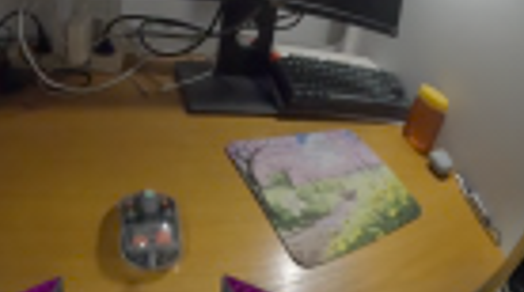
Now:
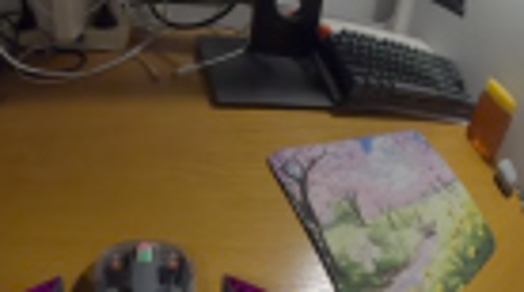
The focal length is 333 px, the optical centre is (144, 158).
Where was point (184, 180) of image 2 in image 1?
[168, 159]
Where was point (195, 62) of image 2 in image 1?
[174, 82]
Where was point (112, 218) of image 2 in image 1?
[122, 181]
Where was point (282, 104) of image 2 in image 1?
[238, 111]
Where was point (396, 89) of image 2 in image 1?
[331, 98]
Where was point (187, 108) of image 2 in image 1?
[169, 115]
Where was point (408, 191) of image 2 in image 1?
[333, 169]
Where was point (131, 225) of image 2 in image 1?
[135, 185]
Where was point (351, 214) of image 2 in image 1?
[284, 181]
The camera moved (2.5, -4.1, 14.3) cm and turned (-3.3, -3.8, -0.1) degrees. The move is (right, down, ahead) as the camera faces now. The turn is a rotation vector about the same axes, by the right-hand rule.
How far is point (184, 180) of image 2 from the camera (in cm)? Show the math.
In image 1: (168, 159)
Lens distortion: small
With the camera's turn undone = (168, 159) rotated by (3.3, 3.8, 0.1) degrees = (190, 140)
Shift in y = 140 - 180 = -40 px
Pixels from centre = 140 - 158 = -18 px
Depth = (focal length · move down - pixels from centre · move ahead) / shift = (333 · (-4.1) - (-18) · 14.3) / (-40) = (-1365.3 - (-257.4)) / (-40) = -1107.9 / (-40) = 27.7 cm
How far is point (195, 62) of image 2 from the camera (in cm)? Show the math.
In image 1: (174, 82)
Lens distortion: small
With the camera's turn undone = (174, 82) rotated by (3.3, 3.8, 0.1) degrees = (197, 61)
Shift in x = 197 - 195 = 2 px, too small to triangulate
Estimated depth ≈ 44.9 cm
